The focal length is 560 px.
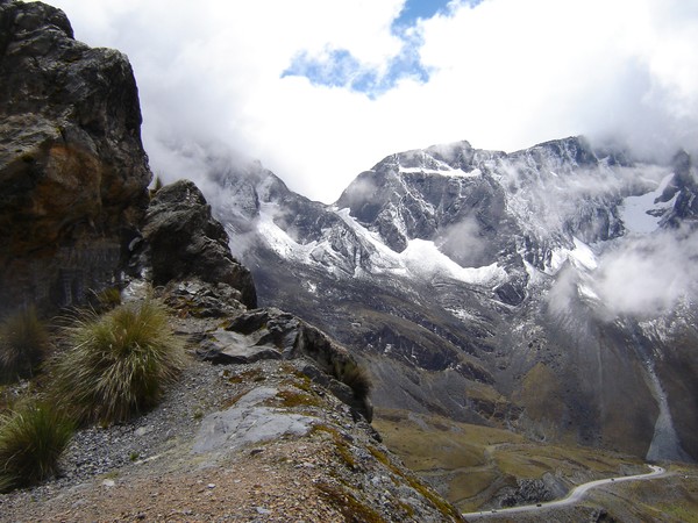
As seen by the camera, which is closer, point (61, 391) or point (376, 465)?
point (376, 465)

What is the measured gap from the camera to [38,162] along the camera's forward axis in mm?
18000

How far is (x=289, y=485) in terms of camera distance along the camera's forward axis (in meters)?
9.33

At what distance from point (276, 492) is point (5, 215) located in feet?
46.1

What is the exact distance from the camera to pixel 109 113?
22.3 meters

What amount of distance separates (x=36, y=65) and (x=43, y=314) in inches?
357

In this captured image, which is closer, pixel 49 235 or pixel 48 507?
pixel 48 507

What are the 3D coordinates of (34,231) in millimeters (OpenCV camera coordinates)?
(-10496, -989, 18734)

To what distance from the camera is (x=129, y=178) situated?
2341 centimetres

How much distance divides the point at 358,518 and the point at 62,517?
192 inches

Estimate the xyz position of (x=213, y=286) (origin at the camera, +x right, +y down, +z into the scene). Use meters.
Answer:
(-6.27, 1.16, 25.98)

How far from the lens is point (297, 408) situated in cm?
1455

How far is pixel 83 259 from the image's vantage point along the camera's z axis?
2108 centimetres

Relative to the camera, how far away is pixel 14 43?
2044 cm

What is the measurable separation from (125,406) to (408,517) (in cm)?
800

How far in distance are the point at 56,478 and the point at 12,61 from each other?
15447 millimetres

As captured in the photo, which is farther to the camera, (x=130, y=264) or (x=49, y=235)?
(x=130, y=264)

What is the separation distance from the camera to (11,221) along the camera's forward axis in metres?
18.0

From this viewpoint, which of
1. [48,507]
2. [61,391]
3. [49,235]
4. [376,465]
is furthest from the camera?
[49,235]

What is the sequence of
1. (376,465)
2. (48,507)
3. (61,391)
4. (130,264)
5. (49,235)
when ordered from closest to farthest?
(48,507) < (376,465) < (61,391) < (49,235) < (130,264)

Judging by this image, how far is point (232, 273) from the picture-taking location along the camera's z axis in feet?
91.2

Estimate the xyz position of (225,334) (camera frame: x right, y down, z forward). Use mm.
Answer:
(-4463, 2619, 20234)

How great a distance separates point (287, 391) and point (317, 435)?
11.7ft
